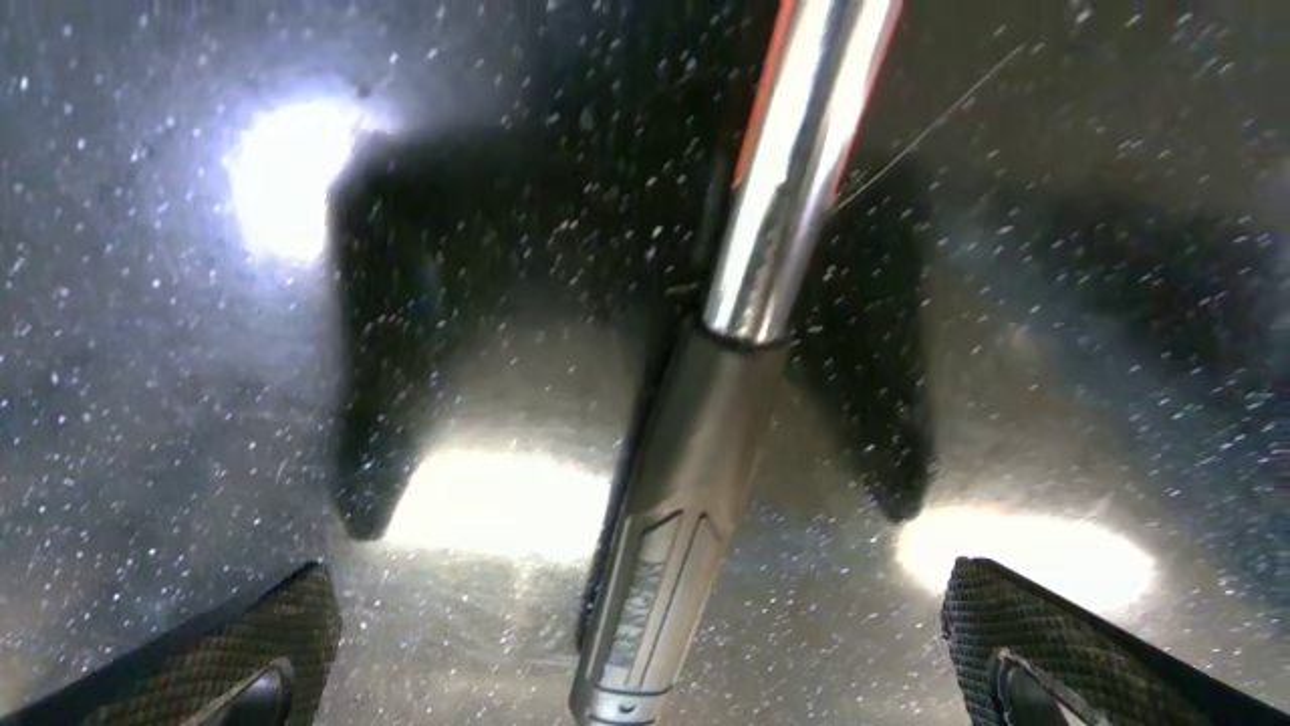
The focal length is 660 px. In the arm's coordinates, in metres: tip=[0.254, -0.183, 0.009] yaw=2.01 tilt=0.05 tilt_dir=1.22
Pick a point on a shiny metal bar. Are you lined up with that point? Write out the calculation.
Shiny metal bar: at (835, 31)
Where the gripper would land: (643, 572)
Offset right in the image ≈ 0.017 m
Offset up in the image ≈ 0.073 m
Image right, in the arm's axes = (cos(yaw), sin(yaw)) = (cos(2.01), sin(2.01)) = (-0.425, 0.905)
Image up, in the arm's axes = (-sin(yaw), cos(yaw)) = (-0.905, -0.425)
Move = offset right × image right + offset up × image up = 0.017 × (-0.425, 0.905) + 0.073 × (-0.905, -0.425) = (-0.073, -0.016) m
Target = tip + move = (0.254, -0.183) + (-0.073, -0.016) = (0.181, -0.199) m
Length of the move = √((-0.073)² + (-0.016)²) = 0.075 m
Lined up (within 0.02 m)? 0.075 ≥ 0.02, so no
